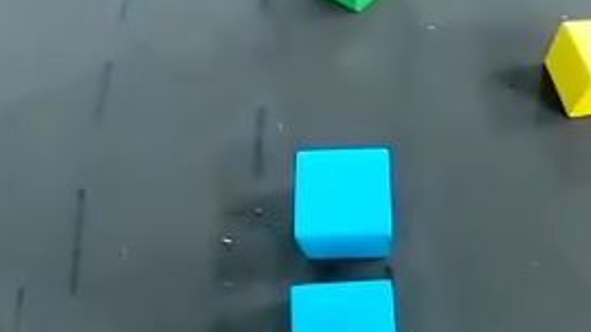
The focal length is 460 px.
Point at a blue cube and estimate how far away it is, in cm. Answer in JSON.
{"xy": [343, 218], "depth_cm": 14.3}
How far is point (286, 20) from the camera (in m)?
0.208
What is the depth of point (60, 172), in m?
0.193
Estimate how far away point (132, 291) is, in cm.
17.2
